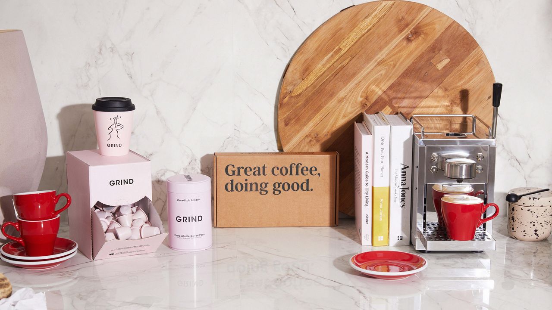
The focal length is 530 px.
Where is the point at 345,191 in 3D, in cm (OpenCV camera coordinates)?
(17, 9, 132)

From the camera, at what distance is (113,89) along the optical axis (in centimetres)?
127

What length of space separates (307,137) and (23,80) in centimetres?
64

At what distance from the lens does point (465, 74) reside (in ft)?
4.16

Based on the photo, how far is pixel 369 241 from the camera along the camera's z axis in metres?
1.17

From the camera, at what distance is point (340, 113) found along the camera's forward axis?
4.23ft

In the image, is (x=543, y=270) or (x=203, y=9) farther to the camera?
(x=203, y=9)

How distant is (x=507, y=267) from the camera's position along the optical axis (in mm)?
1051

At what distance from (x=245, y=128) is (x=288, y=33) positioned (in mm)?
251

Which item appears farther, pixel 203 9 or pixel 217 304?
pixel 203 9

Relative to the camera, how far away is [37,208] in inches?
39.2

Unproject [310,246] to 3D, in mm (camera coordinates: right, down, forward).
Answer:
(76, 199, 1159)

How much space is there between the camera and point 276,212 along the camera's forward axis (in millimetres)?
1271

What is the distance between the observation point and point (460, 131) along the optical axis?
4.22ft

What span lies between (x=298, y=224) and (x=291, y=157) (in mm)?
162

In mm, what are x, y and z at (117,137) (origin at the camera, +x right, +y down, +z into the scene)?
(-331, -36, 1110)

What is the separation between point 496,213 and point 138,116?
834mm

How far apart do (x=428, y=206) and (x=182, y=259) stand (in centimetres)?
53

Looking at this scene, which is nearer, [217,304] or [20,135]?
[217,304]

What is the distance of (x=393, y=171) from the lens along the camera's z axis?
3.72ft

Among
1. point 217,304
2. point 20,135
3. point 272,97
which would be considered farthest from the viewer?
point 272,97

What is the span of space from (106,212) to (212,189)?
0.32 metres

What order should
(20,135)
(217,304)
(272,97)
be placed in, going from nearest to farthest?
(217,304), (20,135), (272,97)
